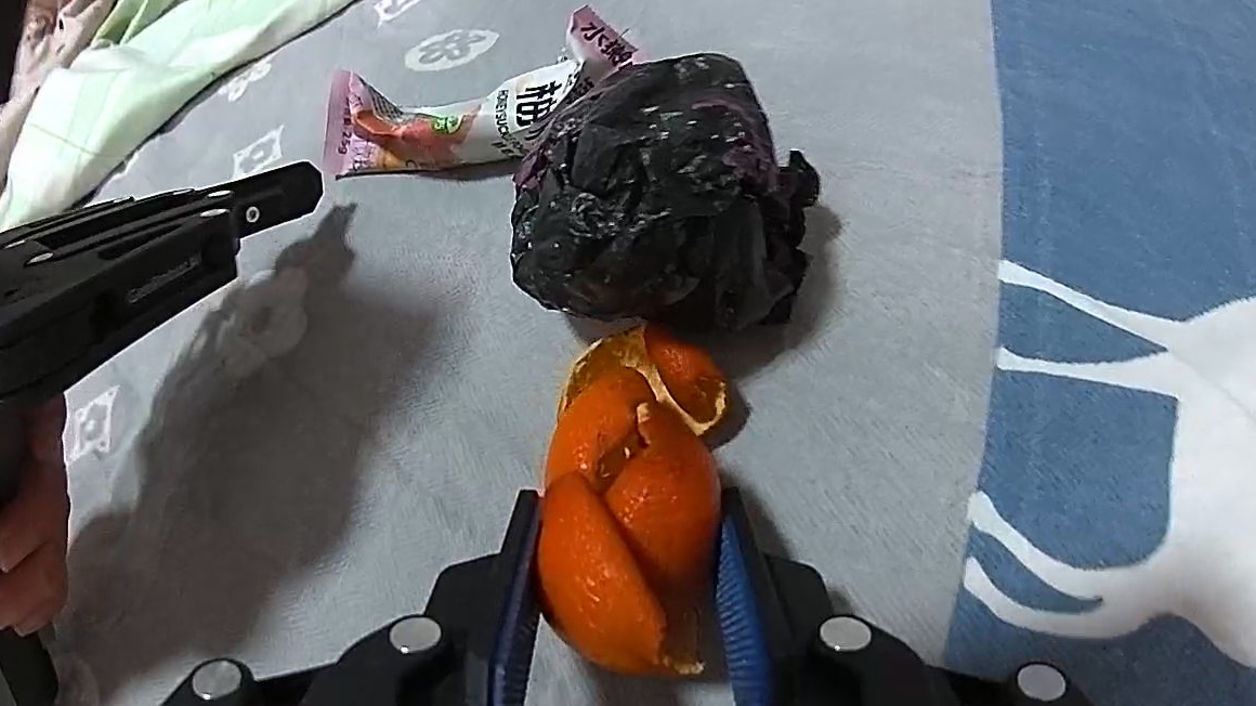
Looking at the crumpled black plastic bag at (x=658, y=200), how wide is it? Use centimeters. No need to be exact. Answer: Somewhere near 6 cm.
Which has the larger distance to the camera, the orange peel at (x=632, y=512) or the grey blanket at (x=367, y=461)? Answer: Looks like the grey blanket.
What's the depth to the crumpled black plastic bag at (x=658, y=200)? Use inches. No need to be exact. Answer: Depth: 5 in.
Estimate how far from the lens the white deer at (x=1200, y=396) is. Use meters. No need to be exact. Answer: I'd say 0.10 m.
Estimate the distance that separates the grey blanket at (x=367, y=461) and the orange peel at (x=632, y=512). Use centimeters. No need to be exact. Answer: The distance is about 10 cm.
